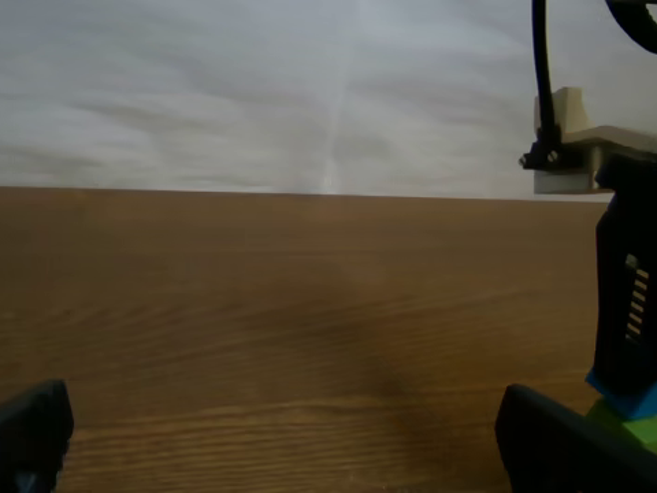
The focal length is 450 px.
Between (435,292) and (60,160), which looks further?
(60,160)

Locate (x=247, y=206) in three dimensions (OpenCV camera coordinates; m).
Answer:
(-0.113, -0.056, 0.607)

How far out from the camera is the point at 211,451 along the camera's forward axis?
27.7 cm

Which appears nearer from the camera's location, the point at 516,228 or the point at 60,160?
the point at 60,160

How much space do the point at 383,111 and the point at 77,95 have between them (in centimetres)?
41.1

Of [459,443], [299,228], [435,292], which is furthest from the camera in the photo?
[299,228]

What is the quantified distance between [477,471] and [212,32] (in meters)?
0.524

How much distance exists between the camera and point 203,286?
42.8cm

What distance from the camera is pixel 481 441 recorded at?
33.2 centimetres

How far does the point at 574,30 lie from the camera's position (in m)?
0.683

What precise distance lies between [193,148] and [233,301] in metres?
0.272

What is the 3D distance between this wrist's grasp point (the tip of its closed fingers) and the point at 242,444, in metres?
0.218

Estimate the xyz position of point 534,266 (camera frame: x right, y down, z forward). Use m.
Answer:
(0.265, 0.026, 0.607)

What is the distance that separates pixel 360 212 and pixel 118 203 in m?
0.335

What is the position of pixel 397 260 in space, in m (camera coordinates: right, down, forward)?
(0.082, 0.017, 0.549)

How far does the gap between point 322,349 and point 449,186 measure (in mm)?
470

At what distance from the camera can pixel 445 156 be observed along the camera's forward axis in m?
0.728

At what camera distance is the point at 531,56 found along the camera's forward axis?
685mm

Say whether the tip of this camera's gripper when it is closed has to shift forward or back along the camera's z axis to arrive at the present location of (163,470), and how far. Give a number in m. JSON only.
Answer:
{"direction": "forward", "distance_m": 0.162}

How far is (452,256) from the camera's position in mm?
587

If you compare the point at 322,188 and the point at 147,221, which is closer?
the point at 147,221

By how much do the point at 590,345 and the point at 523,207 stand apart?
0.381 meters

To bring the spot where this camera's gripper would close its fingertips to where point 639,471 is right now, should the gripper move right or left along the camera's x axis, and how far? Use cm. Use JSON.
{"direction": "right", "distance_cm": 5.3}

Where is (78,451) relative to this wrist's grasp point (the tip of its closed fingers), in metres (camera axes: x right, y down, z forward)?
(-0.143, 0.090, 0.160)

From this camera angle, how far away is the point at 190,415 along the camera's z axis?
297 millimetres

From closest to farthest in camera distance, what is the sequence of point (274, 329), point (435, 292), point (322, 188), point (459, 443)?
point (459, 443) → point (274, 329) → point (435, 292) → point (322, 188)

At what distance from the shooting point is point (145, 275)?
425mm
